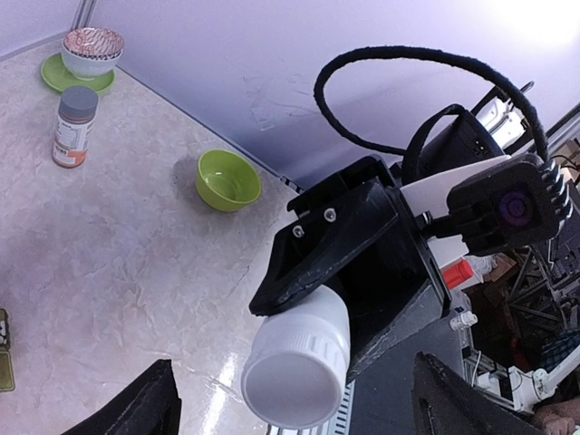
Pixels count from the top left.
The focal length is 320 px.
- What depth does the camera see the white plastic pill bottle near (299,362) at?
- 7.6 centimeters.
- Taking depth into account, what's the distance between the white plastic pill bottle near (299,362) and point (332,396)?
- 1.4 centimeters.
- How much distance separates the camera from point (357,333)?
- 12.6 centimeters.
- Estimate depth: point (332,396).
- 7.6 centimeters.
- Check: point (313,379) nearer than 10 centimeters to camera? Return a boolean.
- True
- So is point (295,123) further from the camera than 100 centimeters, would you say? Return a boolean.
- False
